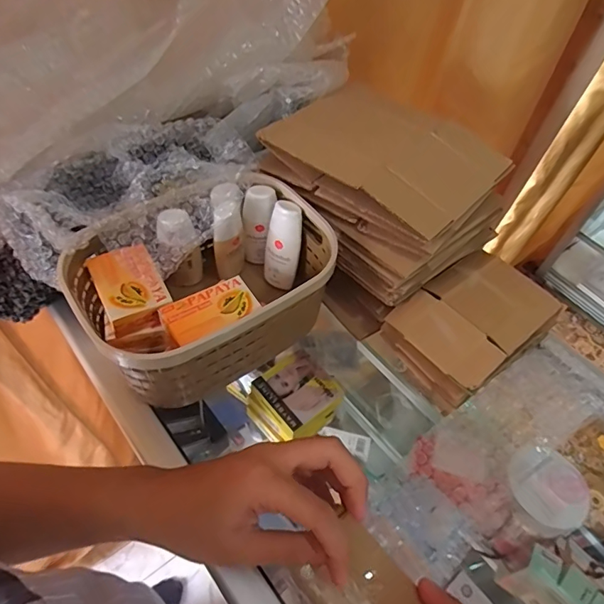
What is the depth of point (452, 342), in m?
0.410
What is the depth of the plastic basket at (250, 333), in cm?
41.9
